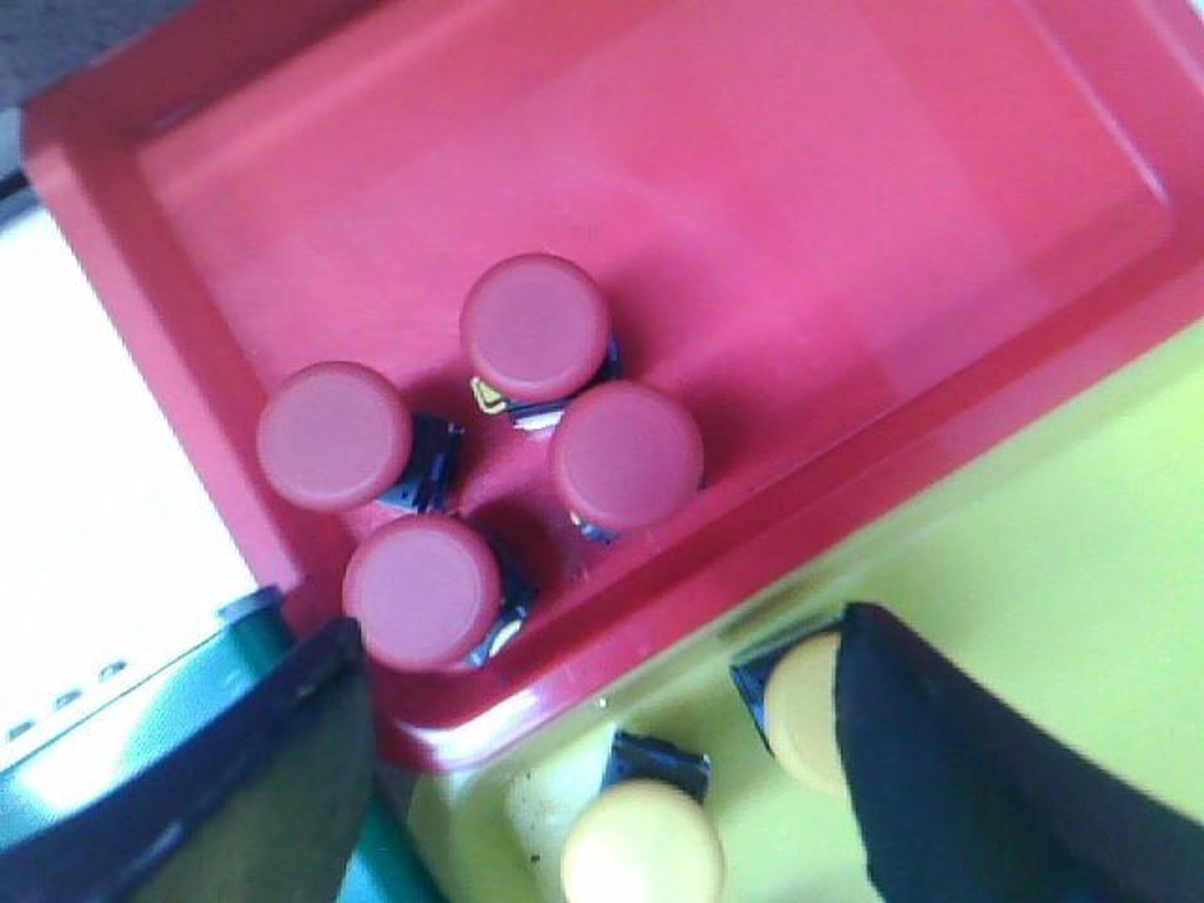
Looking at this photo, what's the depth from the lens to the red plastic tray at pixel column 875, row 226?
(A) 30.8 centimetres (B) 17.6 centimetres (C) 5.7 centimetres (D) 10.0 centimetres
(A) 30.8 centimetres
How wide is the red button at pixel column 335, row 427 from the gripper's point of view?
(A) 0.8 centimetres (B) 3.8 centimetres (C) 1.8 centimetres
(B) 3.8 centimetres
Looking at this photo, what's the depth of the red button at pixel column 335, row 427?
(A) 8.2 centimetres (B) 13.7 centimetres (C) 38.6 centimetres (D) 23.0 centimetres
(D) 23.0 centimetres
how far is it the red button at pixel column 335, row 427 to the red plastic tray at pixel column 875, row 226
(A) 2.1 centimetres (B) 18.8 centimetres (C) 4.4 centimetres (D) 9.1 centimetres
(B) 18.8 centimetres
